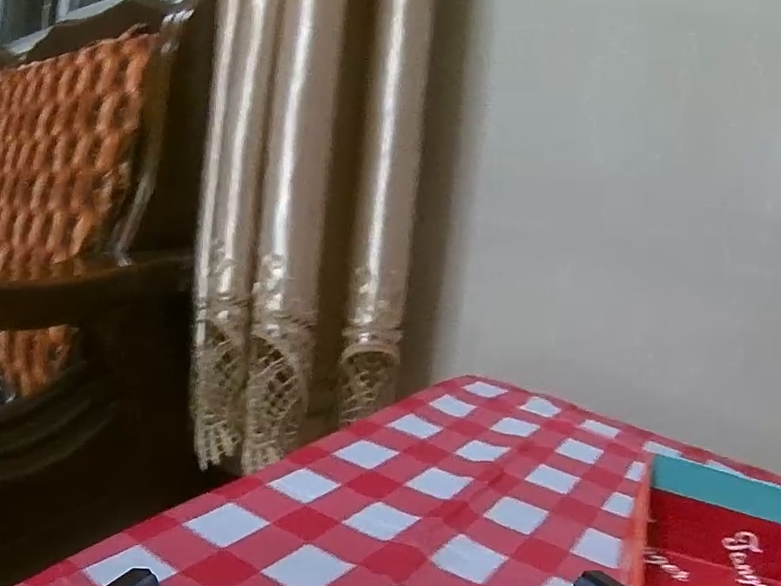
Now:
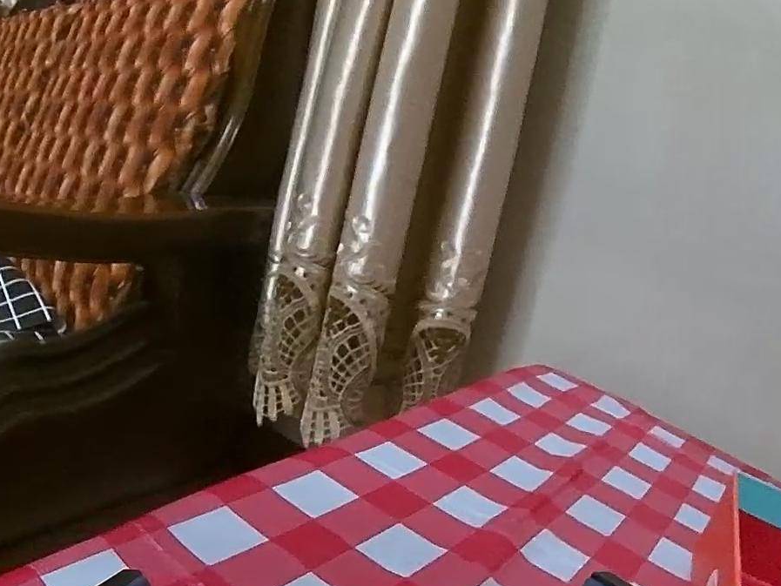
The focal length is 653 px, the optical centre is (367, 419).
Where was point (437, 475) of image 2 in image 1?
[351, 495]
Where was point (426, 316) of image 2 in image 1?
[351, 342]
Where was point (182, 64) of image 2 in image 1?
[95, 127]
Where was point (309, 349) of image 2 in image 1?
[242, 389]
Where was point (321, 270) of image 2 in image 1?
[242, 310]
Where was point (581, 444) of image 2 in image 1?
[505, 447]
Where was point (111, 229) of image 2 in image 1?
[45, 294]
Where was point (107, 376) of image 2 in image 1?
[55, 438]
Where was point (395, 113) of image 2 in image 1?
[293, 148]
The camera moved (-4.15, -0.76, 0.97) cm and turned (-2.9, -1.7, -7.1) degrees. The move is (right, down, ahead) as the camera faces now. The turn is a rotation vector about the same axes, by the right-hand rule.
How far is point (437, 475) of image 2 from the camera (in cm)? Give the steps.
Same point in image 1: (351, 495)
Lens distortion: small
With the camera's turn undone = (351, 495) rotated by (2.9, 1.7, 7.1) degrees = (363, 460)
Disparity in x = 363 − 437 = -74 px
Pixels from centre = 363 − 367 = -4 px
Depth = (focal length × move right − pixels from centre × move ahead) / disparity = (653 × (-4.15) − (-4) × 0.97) / (-74) = (-2709.95 − (-3.88)) / (-74) = -2706.07 / (-74) = 36.6 cm
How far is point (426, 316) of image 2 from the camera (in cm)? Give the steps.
Same point in image 1: (351, 342)
Lens distortion: small
With the camera's turn undone = (351, 342) rotated by (2.9, 1.7, 7.1) degrees = (382, 308)
Disparity in x = 382 − 426 = -44 px
Pixels from centre = 382 − 367 = 15 px
Depth = (focal length × move right − pixels from centre × move ahead) / disparity = (653 × (-4.15) − 15 × 0.97) / (-44) = (-2709.95 − 14.55) / (-44) = -2724.5 / (-44) = 61.9 cm
